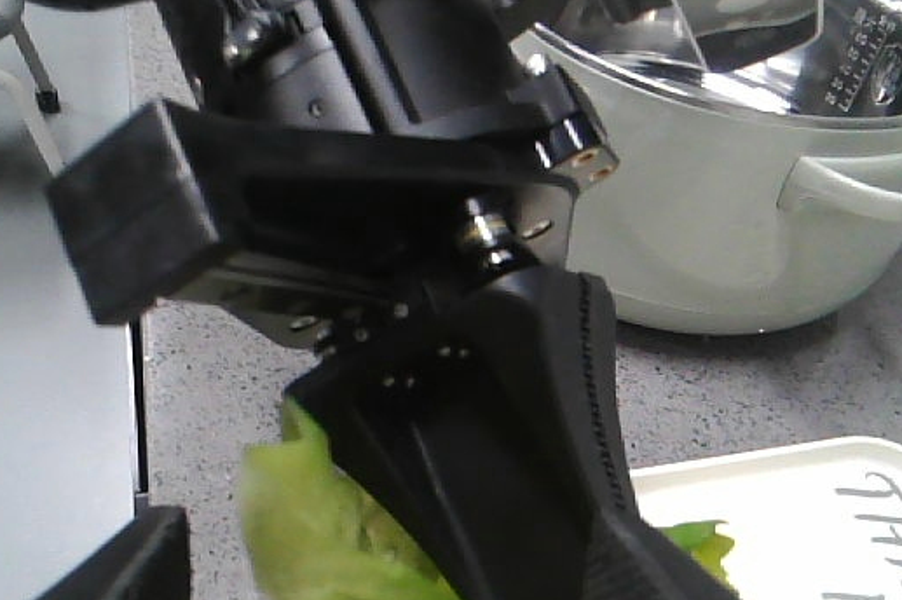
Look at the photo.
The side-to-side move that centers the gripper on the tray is 19 cm right.
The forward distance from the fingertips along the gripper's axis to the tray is 22 cm.
